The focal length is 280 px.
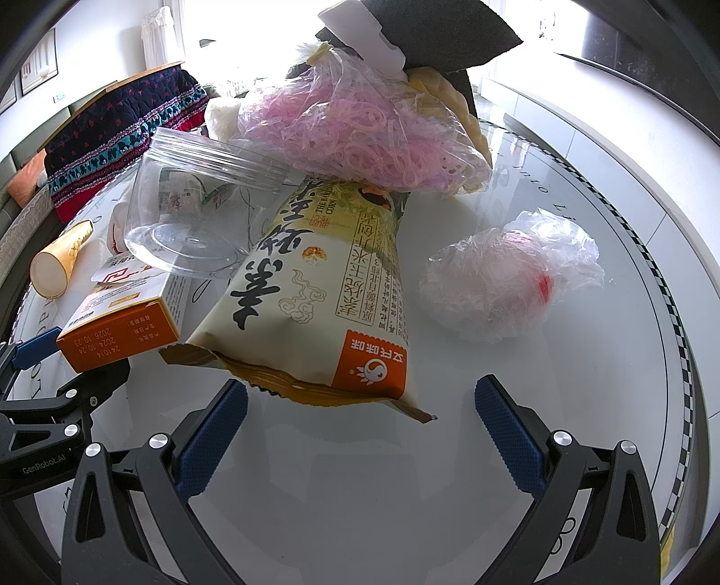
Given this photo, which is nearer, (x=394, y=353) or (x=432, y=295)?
(x=394, y=353)

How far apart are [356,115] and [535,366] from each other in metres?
0.15

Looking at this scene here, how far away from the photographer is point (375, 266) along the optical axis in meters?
0.09

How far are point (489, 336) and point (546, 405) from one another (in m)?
0.05

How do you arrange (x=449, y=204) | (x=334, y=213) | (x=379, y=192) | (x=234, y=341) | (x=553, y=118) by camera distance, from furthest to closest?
1. (x=553, y=118)
2. (x=449, y=204)
3. (x=379, y=192)
4. (x=334, y=213)
5. (x=234, y=341)

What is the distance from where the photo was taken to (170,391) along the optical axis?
0.350 feet

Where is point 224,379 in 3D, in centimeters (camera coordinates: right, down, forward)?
(-6.4, 3.5, 11.4)

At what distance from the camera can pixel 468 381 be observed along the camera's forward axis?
11.3cm

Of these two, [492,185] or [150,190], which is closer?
[150,190]

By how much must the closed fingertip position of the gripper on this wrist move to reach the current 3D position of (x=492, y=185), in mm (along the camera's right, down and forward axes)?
(117, -145, 86)

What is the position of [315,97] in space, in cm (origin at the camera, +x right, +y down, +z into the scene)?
(-2.4, -10.4, 10.9)

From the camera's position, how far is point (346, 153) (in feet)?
0.38

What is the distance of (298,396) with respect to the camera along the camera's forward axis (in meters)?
0.07

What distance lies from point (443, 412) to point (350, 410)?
0.04 metres

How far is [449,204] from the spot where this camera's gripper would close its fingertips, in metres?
0.14

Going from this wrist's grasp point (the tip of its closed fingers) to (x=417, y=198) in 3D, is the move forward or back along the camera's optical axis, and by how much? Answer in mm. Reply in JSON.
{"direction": "forward", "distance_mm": 67}

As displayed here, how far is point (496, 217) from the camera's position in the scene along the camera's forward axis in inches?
7.28

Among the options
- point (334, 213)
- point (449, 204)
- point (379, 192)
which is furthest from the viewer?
point (449, 204)

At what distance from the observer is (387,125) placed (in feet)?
0.37

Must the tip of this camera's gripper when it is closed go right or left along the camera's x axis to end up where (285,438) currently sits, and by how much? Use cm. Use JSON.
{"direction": "left", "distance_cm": 3.2}

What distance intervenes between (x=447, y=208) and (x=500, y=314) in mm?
113

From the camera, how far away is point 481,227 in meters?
0.18

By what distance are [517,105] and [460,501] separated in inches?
79.37

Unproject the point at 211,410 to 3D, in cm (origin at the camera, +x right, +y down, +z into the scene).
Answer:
(-5.1, 3.6, 7.8)

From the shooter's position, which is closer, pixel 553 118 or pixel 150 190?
pixel 150 190

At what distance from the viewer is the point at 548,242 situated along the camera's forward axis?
0.10 meters

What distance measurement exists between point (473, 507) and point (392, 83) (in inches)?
7.71
